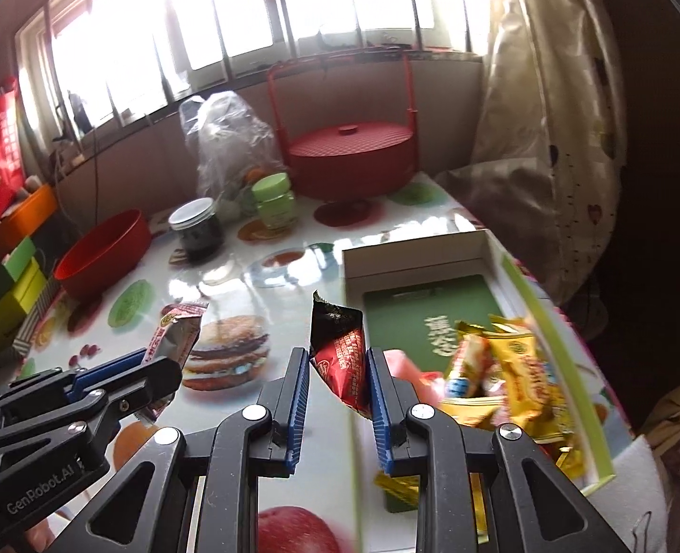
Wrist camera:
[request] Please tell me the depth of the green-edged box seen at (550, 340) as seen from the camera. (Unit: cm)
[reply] approximately 16.4 cm
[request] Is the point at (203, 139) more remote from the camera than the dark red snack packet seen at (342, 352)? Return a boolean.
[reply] true
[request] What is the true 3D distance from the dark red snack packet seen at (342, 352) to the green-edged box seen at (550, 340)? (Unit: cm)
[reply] approximately 15.8 cm
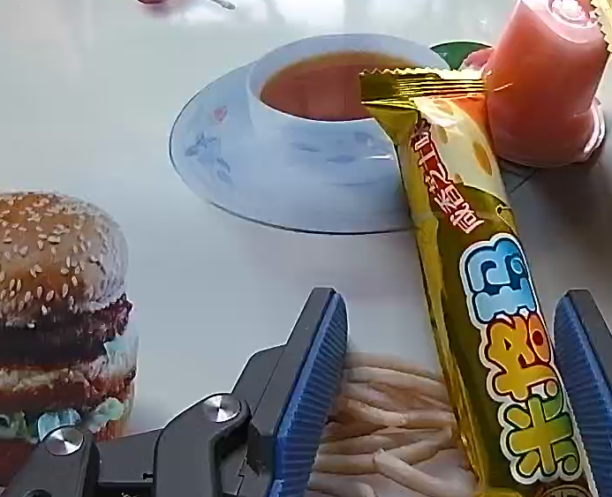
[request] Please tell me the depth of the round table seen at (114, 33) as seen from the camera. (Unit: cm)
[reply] approximately 16.9 cm
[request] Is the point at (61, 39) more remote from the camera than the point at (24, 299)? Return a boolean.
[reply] true
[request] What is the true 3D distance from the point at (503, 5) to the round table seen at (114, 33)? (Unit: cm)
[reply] approximately 13.7 cm
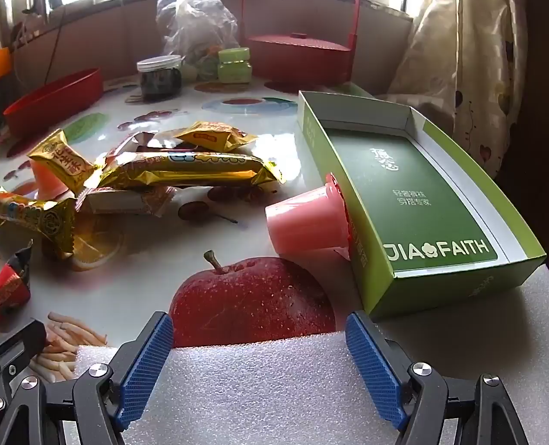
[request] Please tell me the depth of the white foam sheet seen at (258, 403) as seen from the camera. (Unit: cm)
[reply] approximately 9.0 cm
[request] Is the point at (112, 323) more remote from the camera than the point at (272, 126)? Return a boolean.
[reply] false
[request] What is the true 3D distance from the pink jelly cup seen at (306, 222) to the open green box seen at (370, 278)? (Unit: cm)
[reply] approximately 4.3 cm
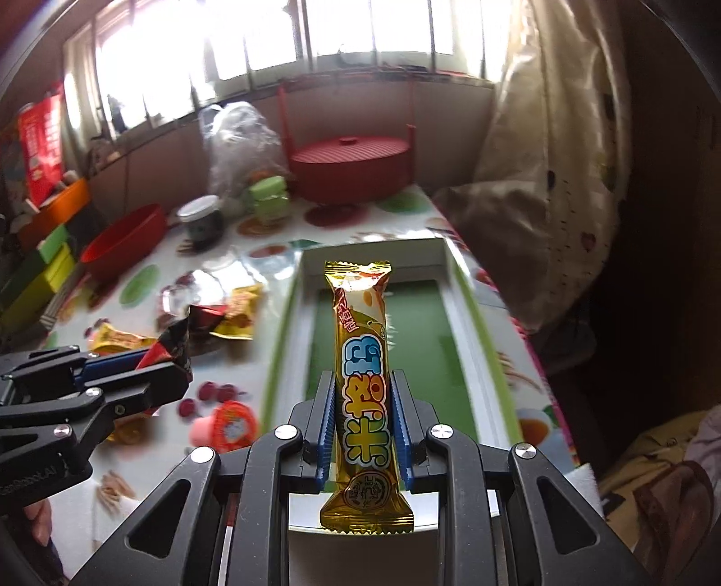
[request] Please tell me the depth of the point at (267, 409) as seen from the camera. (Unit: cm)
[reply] approximately 16.0 cm
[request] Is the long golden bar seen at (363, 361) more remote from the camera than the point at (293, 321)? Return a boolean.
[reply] false
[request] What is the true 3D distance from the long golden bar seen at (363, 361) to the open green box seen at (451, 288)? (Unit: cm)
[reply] approximately 17.3 cm
